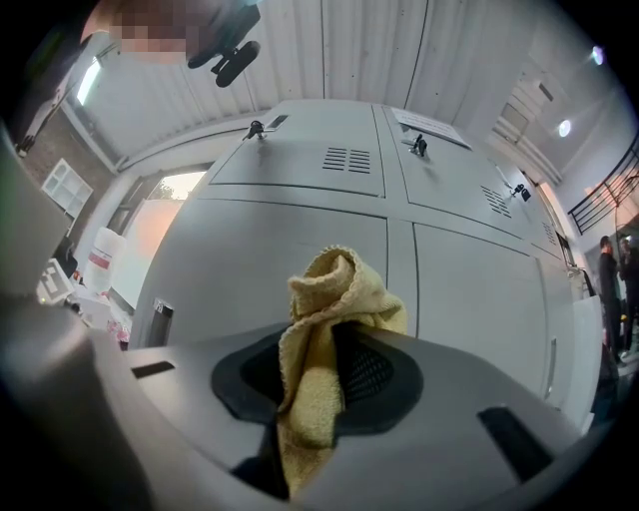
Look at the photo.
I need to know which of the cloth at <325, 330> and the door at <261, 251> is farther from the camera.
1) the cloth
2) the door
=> 2
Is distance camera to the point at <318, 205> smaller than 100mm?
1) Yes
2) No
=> 2
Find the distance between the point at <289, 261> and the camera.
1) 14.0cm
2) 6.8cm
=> 1
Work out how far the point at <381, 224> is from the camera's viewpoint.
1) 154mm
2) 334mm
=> 1
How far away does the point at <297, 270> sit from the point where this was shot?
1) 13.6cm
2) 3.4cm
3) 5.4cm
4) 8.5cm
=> 1
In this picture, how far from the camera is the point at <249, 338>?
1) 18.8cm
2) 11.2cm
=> 2
